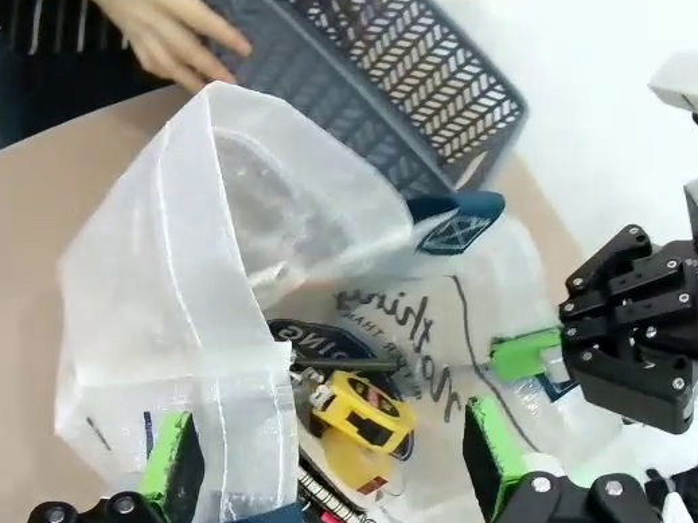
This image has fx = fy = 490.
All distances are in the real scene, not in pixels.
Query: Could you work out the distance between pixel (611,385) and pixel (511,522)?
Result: 5.2in.
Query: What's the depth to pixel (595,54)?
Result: 31.9in.
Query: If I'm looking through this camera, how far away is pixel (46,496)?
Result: 10.0in.
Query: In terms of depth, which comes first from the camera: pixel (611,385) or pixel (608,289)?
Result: Pixel (611,385).
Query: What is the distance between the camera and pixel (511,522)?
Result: 3.3in.
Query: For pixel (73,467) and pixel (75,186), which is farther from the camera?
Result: Pixel (75,186).
